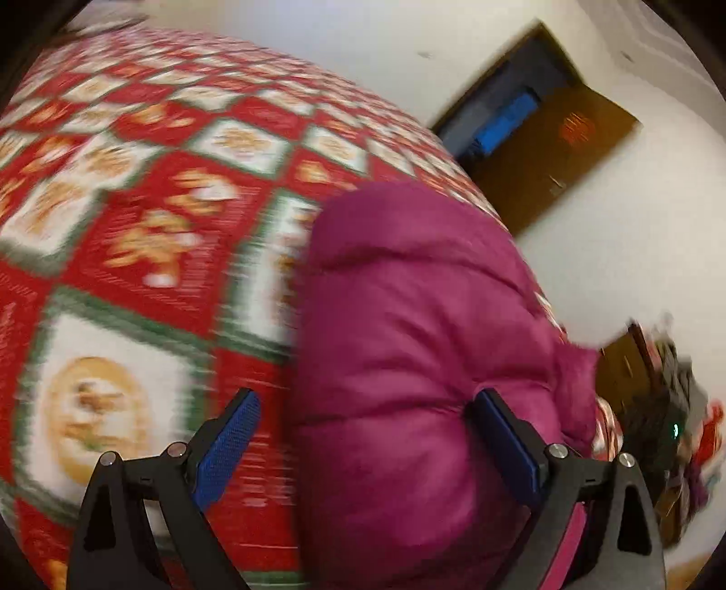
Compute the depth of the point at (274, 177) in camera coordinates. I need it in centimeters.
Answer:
20.3 centimeters
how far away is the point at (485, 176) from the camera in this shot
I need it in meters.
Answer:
2.272 meters
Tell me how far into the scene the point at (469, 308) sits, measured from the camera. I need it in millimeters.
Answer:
114 millimeters
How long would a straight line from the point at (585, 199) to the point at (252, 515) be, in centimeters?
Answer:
238.2 centimeters
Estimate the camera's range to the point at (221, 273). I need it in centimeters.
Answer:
13.2 centimeters
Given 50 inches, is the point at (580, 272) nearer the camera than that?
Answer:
no
